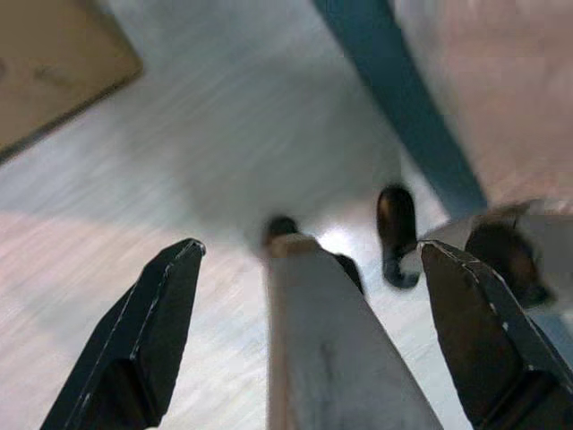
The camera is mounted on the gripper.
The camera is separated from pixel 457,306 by 9.2 centimeters.
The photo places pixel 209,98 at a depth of 60.3 centimeters.
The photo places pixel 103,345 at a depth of 6.8 centimeters.
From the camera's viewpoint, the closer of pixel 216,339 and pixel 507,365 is pixel 507,365.
